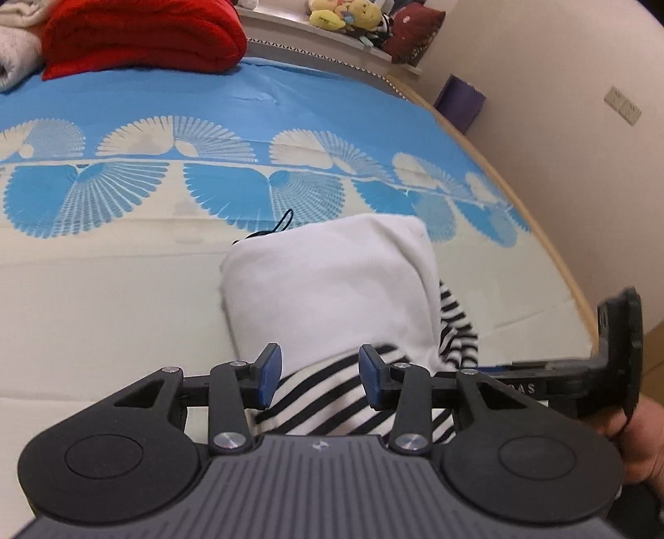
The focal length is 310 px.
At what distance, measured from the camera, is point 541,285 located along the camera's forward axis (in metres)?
0.636

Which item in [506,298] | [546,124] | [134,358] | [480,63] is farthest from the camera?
[480,63]

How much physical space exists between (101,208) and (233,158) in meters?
0.235

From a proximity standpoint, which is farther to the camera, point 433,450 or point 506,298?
point 506,298

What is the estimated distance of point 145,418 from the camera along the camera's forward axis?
2.37 inches

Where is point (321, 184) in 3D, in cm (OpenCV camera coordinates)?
(-0.2, -15.8, 51.1)

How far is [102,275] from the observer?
27.0 cm

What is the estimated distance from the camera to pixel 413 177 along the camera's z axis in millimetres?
669

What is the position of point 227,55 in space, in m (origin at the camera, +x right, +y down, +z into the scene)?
(-0.254, -0.584, 0.628)

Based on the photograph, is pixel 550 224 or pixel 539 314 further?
pixel 550 224

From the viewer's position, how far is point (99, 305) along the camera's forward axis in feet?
0.825

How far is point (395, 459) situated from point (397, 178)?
64.9 centimetres

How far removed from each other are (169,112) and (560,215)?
1399 mm

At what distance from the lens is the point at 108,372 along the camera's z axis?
0.219 metres

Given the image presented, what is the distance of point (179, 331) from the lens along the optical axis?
0.894ft

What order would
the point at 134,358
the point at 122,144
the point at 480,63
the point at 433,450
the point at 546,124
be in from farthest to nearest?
the point at 480,63, the point at 546,124, the point at 122,144, the point at 134,358, the point at 433,450

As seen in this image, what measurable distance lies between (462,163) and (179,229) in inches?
34.74

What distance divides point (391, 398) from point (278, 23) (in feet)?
4.546

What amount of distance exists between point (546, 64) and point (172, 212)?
1550mm

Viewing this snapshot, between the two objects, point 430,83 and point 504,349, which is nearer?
point 504,349

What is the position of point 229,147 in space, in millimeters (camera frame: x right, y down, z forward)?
(-162, -224, 483)

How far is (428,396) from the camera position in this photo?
3.10 inches

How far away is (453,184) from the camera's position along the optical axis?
0.747 m
